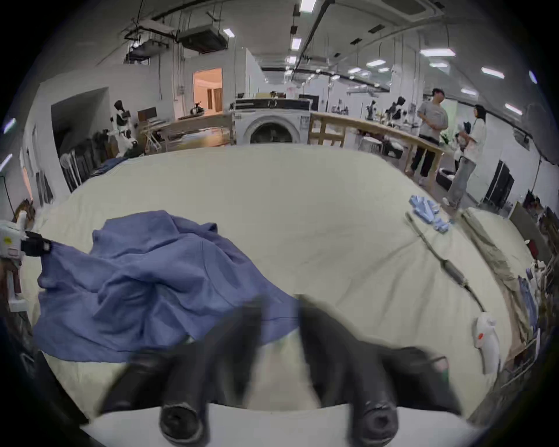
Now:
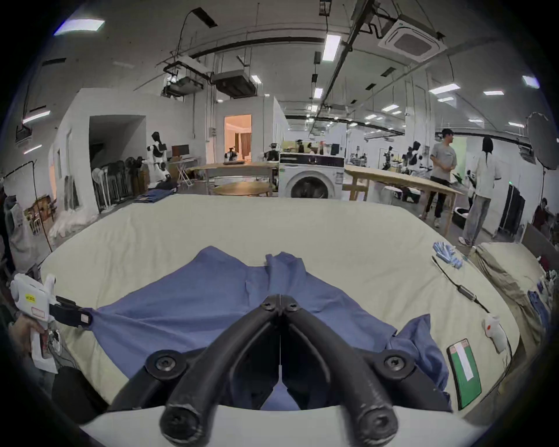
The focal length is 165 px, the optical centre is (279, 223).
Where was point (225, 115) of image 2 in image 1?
[194, 72]
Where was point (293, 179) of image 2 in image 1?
[251, 126]
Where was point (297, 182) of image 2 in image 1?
[257, 129]
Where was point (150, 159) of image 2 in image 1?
[115, 129]
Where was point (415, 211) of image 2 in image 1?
[395, 164]
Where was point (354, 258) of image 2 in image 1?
[282, 208]
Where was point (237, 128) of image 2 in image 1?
[207, 83]
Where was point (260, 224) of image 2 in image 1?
[185, 175]
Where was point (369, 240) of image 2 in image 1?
[316, 186]
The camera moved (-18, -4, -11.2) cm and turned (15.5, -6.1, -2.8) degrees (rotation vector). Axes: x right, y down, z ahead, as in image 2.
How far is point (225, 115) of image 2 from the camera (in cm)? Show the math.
In image 1: (194, 72)
Lens distortion: too large to triangulate
Depth by eye: about 536.4 cm
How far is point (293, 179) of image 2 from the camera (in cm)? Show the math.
In image 1: (251, 126)
Lens distortion: too large to triangulate
Depth by eye: about 143.6 cm
